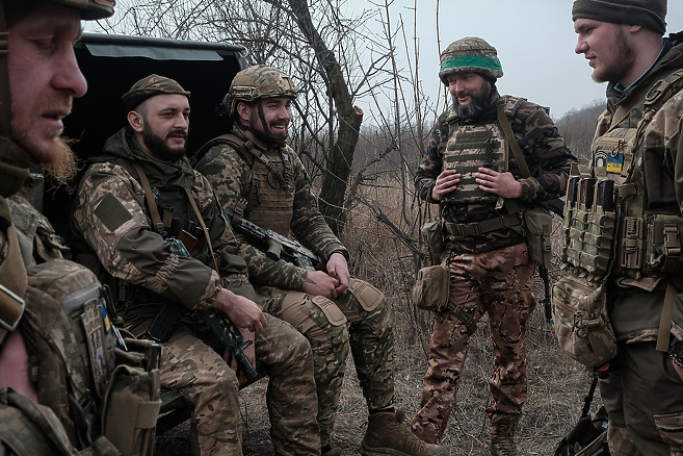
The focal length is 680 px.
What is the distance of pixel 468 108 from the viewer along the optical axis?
13.9 feet

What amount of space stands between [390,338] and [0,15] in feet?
10.2

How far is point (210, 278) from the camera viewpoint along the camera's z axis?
122 inches

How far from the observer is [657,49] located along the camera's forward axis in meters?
2.75

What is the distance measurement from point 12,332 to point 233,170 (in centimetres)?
273

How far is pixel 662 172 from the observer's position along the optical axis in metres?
2.51

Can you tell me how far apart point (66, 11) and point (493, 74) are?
3260 mm

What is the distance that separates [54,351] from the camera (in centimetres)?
127

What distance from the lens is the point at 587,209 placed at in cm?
275

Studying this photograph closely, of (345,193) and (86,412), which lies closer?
(86,412)

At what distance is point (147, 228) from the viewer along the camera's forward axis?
123 inches

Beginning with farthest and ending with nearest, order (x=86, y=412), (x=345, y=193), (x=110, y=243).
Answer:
1. (x=345, y=193)
2. (x=110, y=243)
3. (x=86, y=412)

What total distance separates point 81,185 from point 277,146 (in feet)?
4.30

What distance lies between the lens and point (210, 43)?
4.12m

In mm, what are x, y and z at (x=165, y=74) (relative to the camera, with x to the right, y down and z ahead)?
(-1111, -969, 4282)

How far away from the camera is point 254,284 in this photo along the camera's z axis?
3848 mm

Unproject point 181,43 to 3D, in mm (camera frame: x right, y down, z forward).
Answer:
(-918, -1058, 3886)

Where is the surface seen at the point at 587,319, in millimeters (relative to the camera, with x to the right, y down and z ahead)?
(936, 346, 2614)

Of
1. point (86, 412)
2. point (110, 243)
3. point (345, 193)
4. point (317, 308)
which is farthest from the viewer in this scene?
point (345, 193)

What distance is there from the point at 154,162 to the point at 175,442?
1821 millimetres

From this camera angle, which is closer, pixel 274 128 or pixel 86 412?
pixel 86 412

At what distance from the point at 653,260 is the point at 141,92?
8.28ft
